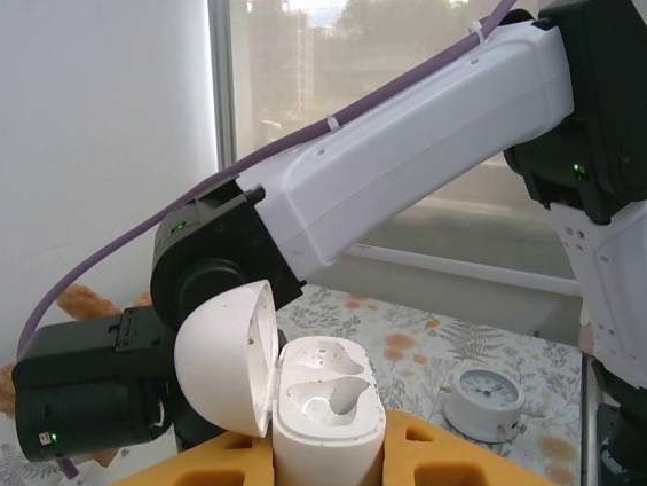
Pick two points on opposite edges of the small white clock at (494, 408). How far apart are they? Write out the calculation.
True size ≈ 8.0 cm
Edge pixels: (448, 393), (520, 417)
Size in the image = sqrt((520 - 448)^2 + (417 - 393)^2) = 76 px
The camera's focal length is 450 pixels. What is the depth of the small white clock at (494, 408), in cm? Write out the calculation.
Distance from the camera = focal length * true size / size in the image = 450 * 8.0 / 76 = 47.4 cm
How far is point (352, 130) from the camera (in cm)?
22.6
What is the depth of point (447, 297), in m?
0.893
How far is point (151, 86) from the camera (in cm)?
81.2
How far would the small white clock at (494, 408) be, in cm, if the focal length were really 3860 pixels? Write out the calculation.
Distance from the camera = focal length * true size / size in the image = 3860 * 8.0 / 76 = 406.3 cm
